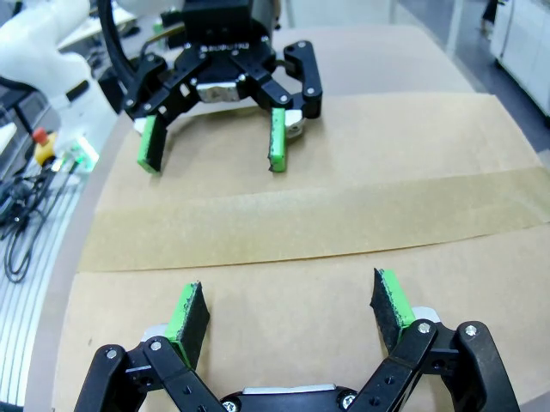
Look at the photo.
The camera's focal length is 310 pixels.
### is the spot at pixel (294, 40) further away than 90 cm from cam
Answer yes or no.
no

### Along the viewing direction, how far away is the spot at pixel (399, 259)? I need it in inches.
6 in

